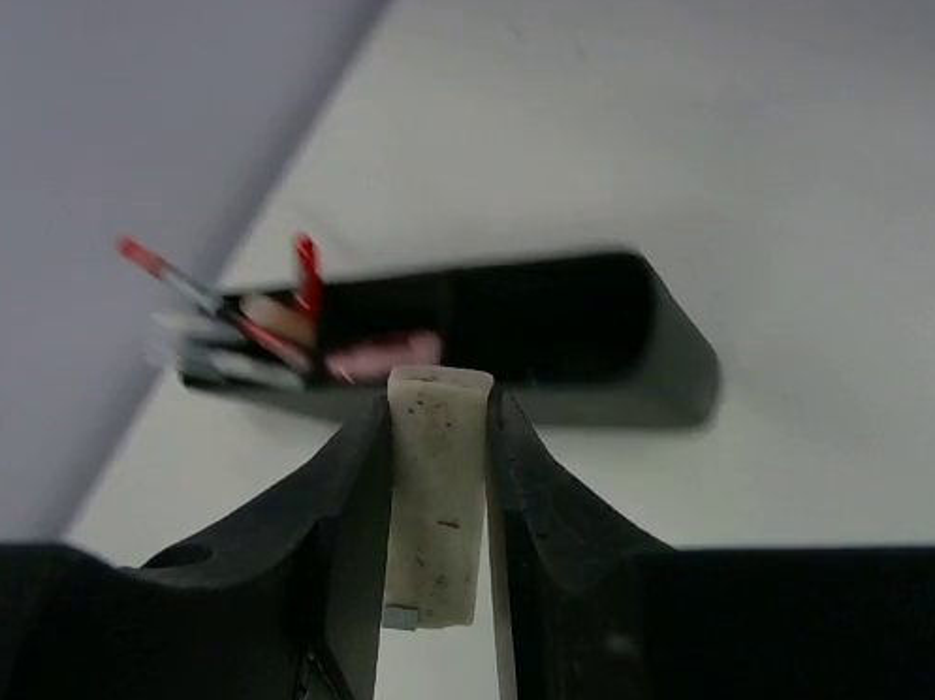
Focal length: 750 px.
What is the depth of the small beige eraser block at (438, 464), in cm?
15.6
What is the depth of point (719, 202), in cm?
35.0
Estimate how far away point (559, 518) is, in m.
0.085
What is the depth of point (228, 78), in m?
0.499
